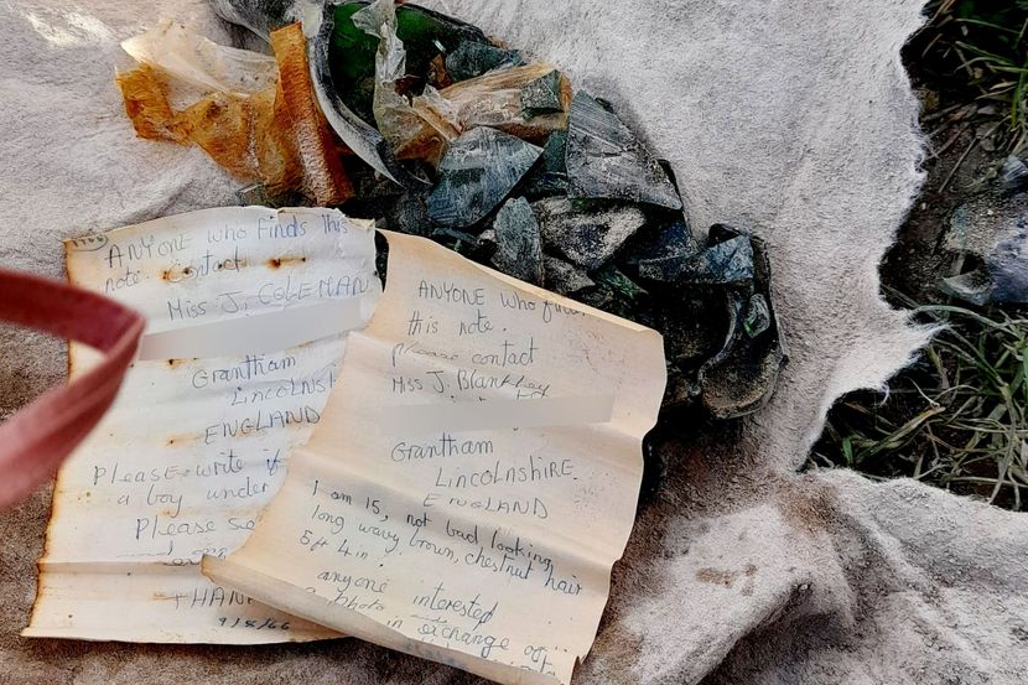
- I'd like the distance from the camera to the handwritten note seen at (463, 475). (Unit: inches) Leave out the unit.
= 15.6
- The torn brown wrapper closer than 9.5 in to the lens? Yes or no?
= no
- What's the distance to the folded paper note seen at (198, 418) from the camera position in inches? Leave out the unit.
= 17.1
- I want to know how far the crumpled plastic film seen at (387, 82) is from the camera. (Unit: inches) Leave out the unit.
= 17.8
- How far into the scene is the point at (333, 507), counting from the camera in inches? Leave out the unit.
= 15.5
- how far between the folded paper note seen at (198, 418) and the torn brown wrapper seen at (249, 125)
(Unit: inches) Leave out the unit.
= 5.1
- Depth of the point at (655, 245) from the viewer in inches? Leave out the unit.
= 16.0
